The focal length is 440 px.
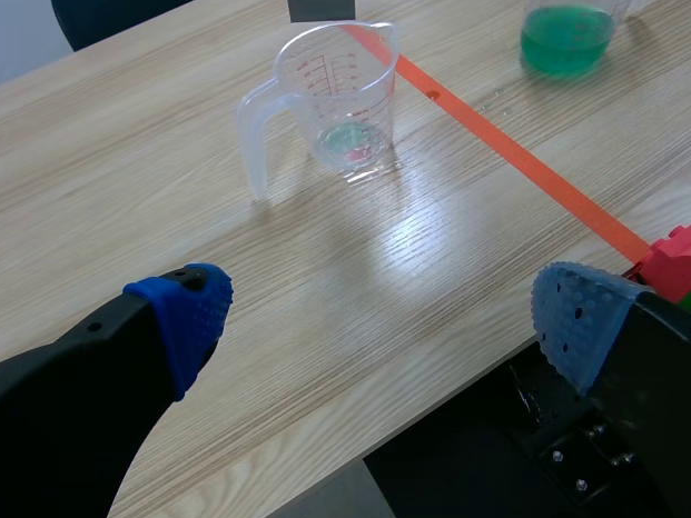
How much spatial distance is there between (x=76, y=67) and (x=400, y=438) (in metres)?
0.585

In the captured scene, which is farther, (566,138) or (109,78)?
(109,78)

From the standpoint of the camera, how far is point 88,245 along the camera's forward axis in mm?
374

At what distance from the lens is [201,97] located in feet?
1.521

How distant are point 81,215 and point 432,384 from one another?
339mm

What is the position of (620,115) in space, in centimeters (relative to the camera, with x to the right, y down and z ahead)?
(23.0, -12.1, 36.3)

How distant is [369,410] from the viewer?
0.873ft

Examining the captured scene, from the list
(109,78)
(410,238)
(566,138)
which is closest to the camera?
(410,238)

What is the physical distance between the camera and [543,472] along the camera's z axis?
16.61 inches

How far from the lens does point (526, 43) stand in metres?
0.402

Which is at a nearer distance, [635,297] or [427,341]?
[635,297]

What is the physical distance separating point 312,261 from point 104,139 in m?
0.283

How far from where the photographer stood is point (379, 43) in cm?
33.3

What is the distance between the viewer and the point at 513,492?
0.423m

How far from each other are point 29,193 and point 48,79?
19.6 cm

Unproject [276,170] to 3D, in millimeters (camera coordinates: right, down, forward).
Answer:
(-61, -78, 388)

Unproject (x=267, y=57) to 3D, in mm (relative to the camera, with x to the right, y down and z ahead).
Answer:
(-86, -225, 487)

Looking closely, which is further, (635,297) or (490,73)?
(490,73)

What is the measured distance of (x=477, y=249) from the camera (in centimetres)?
31.5

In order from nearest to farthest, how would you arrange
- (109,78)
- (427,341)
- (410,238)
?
(427,341), (410,238), (109,78)

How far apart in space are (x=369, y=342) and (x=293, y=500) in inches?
4.10

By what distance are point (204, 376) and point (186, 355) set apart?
213mm

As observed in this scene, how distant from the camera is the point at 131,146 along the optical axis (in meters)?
0.437
